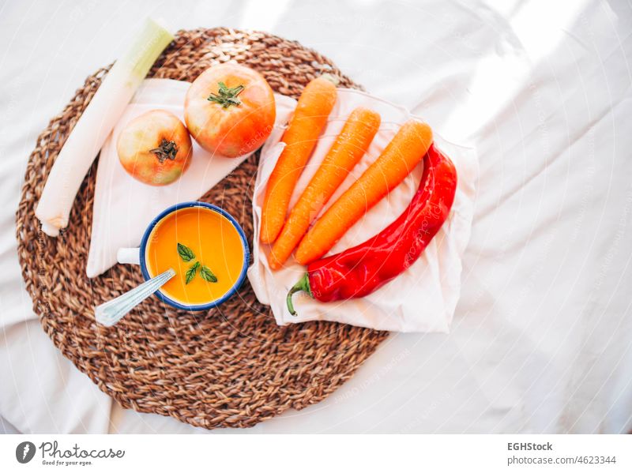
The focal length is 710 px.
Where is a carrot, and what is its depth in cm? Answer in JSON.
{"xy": [297, 152], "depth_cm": 65.1}
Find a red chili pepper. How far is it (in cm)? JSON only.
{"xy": [386, 242], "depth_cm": 64.8}
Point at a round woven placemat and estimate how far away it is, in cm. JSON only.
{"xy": [156, 332], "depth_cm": 64.6}
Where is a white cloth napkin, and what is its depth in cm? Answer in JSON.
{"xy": [409, 288], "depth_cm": 65.7}
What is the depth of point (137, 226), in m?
0.642
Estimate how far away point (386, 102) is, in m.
0.663
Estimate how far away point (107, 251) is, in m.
0.639
